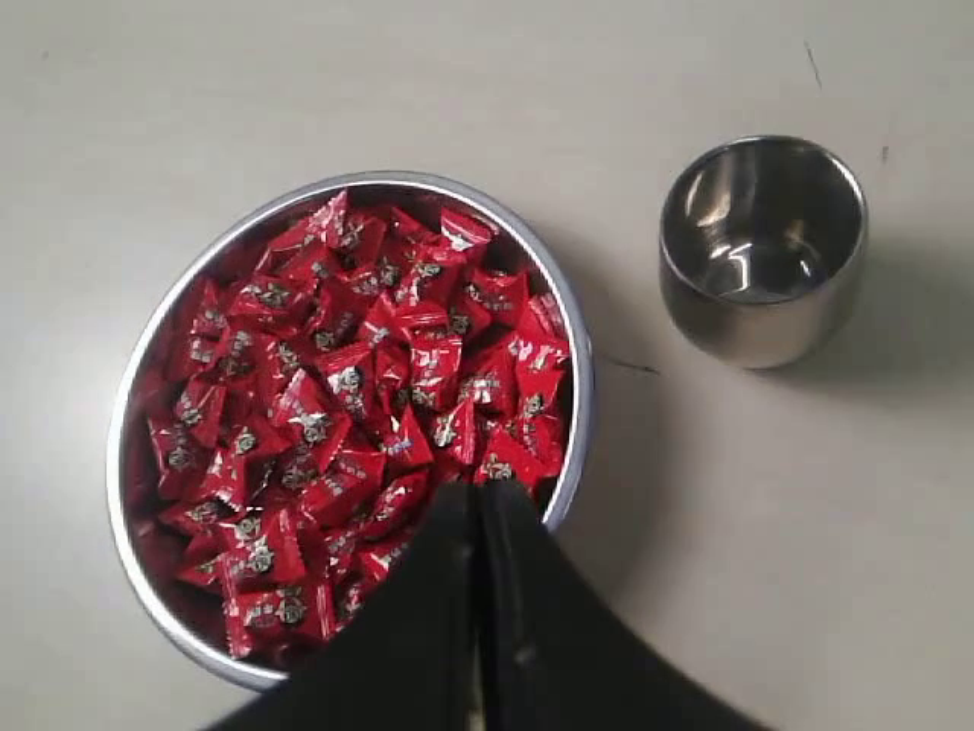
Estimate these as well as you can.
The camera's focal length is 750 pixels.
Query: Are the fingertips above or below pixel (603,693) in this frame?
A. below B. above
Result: B.
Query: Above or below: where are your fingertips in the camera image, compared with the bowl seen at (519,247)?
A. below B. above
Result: A.
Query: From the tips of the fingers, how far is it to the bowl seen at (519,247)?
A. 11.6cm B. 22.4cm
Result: B.
